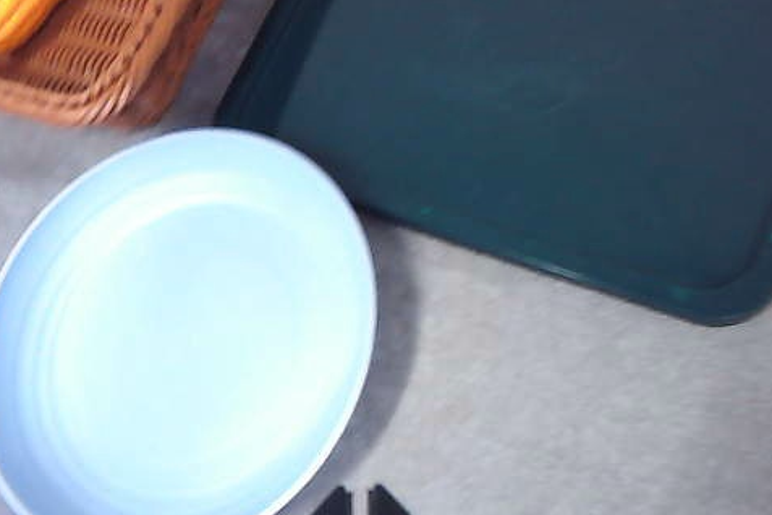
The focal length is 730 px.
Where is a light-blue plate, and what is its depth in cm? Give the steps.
Position in the image: (175, 337)
Endpoints: (12, 508), (335, 185)
Apparent size = √((335 − 12)² + (508 − 185)²) = 457 px
Actual size ≈ 19.6 cm
Distance = focal length × actual size ÷ apparent size = 730 × 19.6 ÷ 457 = 31.3 cm
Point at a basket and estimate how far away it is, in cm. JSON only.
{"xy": [136, 38], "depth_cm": 32.9}
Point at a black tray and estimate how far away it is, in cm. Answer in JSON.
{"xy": [614, 119], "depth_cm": 30.8}
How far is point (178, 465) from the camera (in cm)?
32.4
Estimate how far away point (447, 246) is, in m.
0.32
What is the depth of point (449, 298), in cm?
31.1
